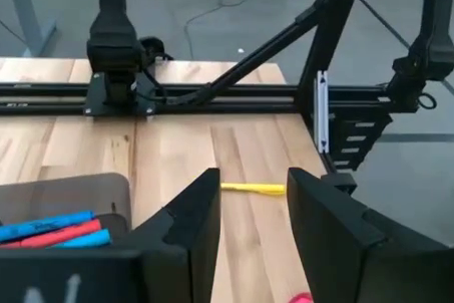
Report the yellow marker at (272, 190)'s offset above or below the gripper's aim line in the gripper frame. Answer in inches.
8.5 down

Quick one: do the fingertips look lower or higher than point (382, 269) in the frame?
higher

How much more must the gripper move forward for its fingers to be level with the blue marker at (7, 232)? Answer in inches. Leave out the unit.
9.3

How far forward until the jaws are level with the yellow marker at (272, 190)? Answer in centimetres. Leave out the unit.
36.1

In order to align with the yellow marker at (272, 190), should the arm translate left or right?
right

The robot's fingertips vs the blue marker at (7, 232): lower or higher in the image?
higher

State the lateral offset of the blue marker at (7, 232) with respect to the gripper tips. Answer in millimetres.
286 to the left

